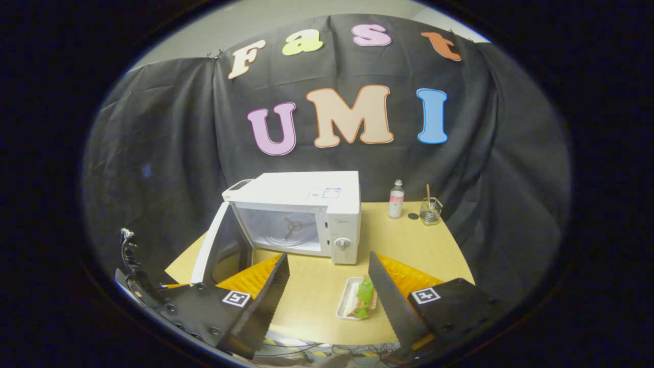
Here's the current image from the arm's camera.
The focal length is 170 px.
depth to the white tray at pixel (346, 306)	32.3 centimetres
the white tray at pixel (346, 306) to point (456, 227) straight line	86.2 centimetres
measured depth of point (207, 255)	27.4 centimetres
depth margin point (375, 228) over point (339, 235)	23.3 centimetres
